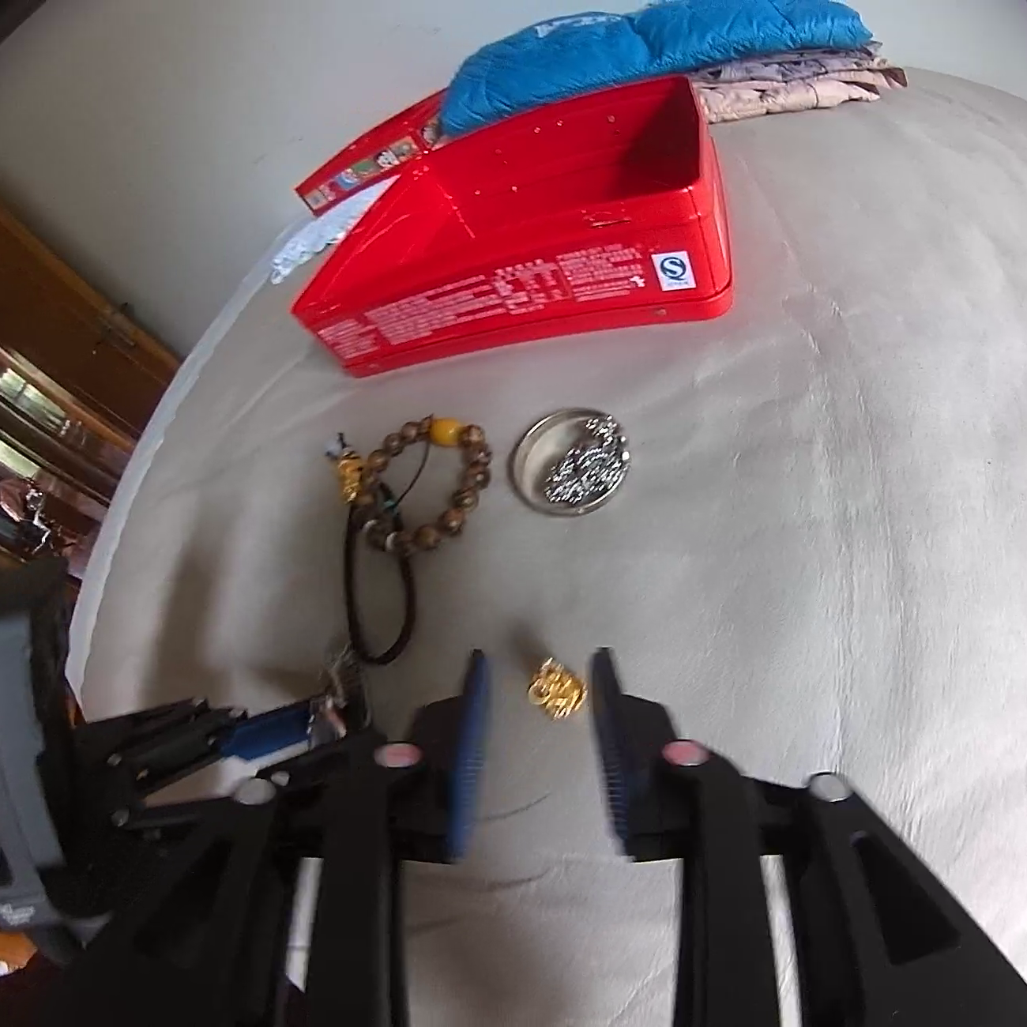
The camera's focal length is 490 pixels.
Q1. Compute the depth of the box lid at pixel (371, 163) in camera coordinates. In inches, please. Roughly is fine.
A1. ~18 inches

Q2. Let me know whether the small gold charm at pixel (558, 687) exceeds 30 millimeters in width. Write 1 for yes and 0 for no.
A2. 0

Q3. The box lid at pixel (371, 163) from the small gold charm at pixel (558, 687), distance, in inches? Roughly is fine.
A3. ~26 inches

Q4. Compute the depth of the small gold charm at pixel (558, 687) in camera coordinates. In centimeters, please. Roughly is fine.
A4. ~15 centimeters

